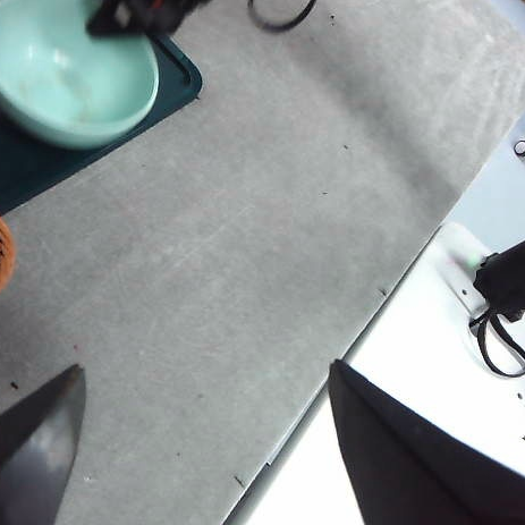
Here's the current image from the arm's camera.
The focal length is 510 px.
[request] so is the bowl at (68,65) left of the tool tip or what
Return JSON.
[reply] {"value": true}
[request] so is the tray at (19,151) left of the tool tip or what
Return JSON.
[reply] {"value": true}
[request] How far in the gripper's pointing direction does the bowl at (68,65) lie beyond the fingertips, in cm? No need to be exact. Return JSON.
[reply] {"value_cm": 33}
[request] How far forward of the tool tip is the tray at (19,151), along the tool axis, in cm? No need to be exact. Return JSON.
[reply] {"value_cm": 28}
